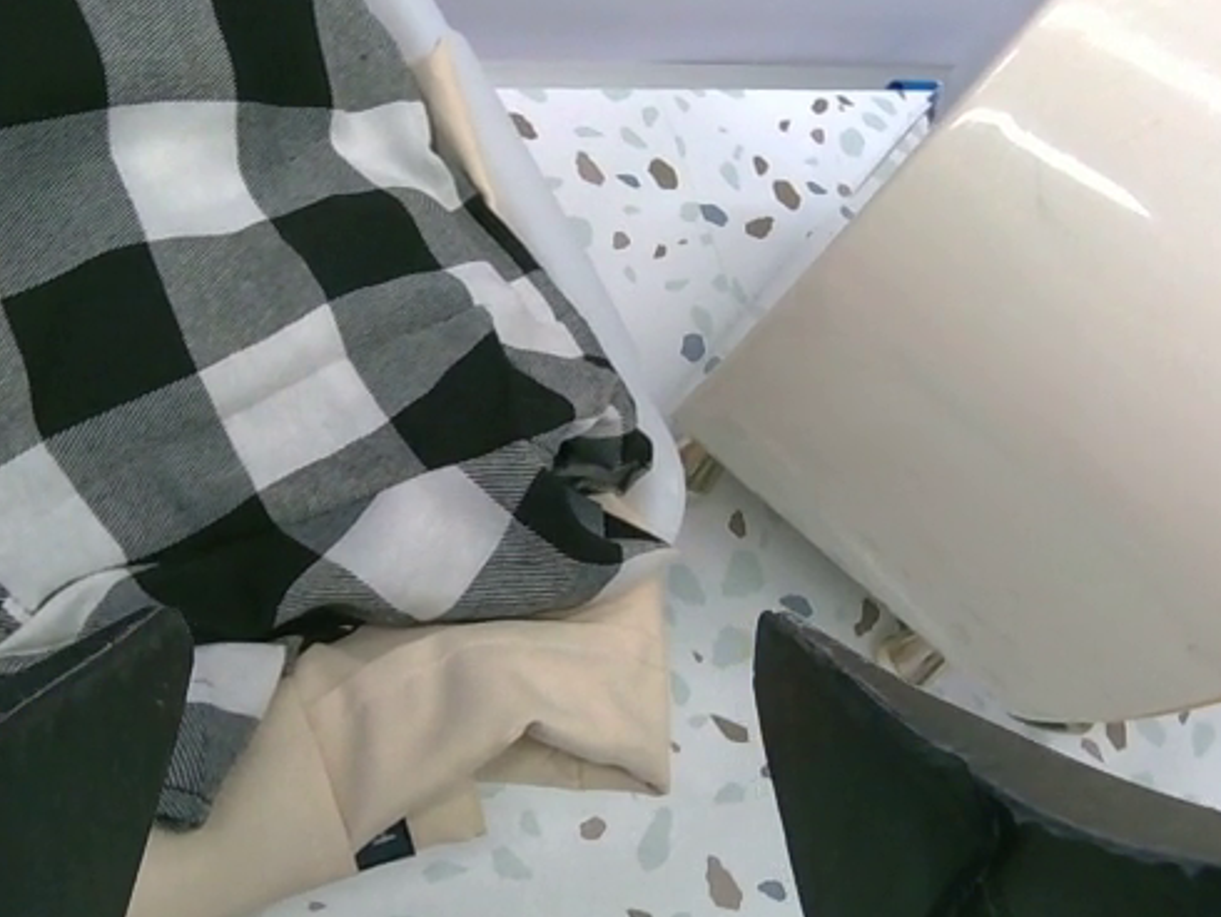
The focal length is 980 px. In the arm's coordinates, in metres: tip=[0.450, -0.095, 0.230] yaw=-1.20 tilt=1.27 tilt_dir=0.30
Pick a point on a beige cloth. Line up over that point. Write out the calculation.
Beige cloth: pixel (387, 723)
Where the gripper would land: (387, 724)
Gap right in the image ≈ 0.000 m
Gap up in the image ≈ 0.000 m
Image right, in the arm's axes = (cos(yaw), sin(yaw)) = (cos(-1.20), sin(-1.20)) = (0.362, -0.932)
Image up, in the arm's axes = (-sin(yaw), cos(yaw)) = (0.932, 0.362)
Move = gap right * image right + gap up * image up = 0.000 * (0.362, -0.932) + 0.000 * (0.932, 0.362) = (0.000, 0.000) m
New position = tip + move = (0.450, -0.095) + (0.000, 0.000) = (0.450, -0.095) m
Distance to move = sqrt(0.000^2 + 0.000^2) = 0.000 m
Lined up before moving (within 0.02 m)? 0.000 < 0.02, so yes
